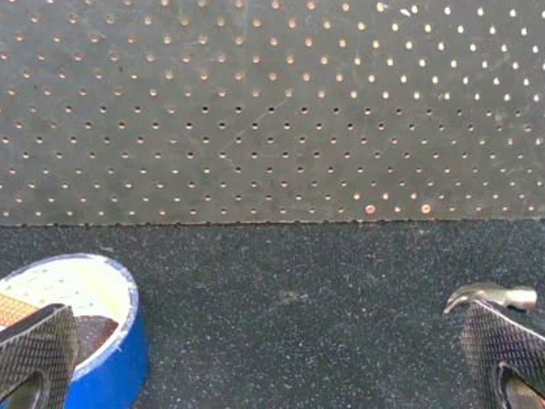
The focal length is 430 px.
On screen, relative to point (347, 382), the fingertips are higher.
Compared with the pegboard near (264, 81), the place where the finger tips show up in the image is lower.
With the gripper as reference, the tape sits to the left.
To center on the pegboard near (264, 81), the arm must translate left.
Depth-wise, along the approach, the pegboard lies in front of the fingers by 24.3 cm.
